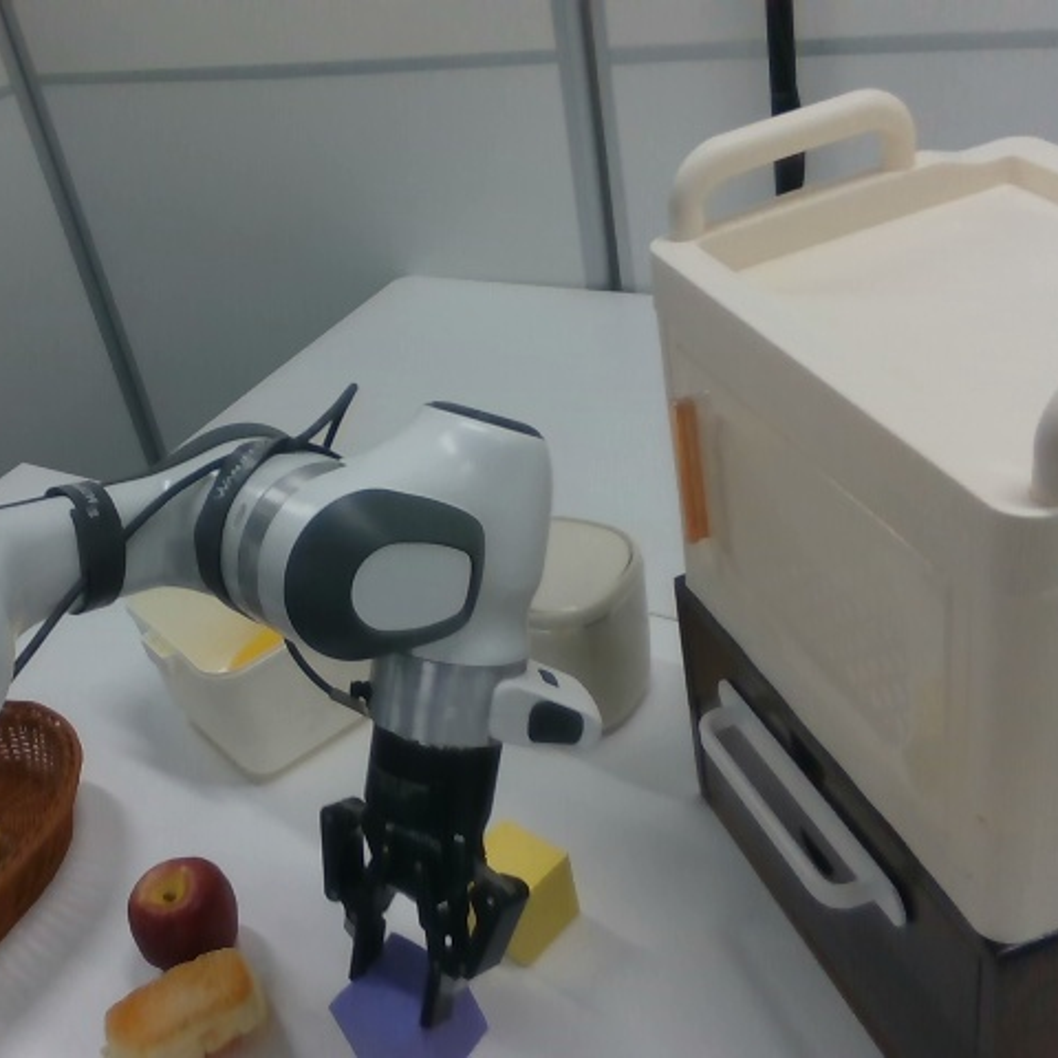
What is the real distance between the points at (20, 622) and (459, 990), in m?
0.337
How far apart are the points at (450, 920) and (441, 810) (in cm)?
7.6
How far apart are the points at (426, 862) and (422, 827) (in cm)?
3.2
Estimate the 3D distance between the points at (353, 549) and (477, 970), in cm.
26.9
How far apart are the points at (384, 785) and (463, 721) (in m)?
0.064
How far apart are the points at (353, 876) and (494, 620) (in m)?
0.217
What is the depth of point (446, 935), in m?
0.758
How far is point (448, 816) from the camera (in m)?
0.734
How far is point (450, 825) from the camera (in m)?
0.735
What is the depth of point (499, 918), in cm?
73.0
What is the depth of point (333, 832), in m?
0.806
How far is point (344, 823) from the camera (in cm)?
80.9
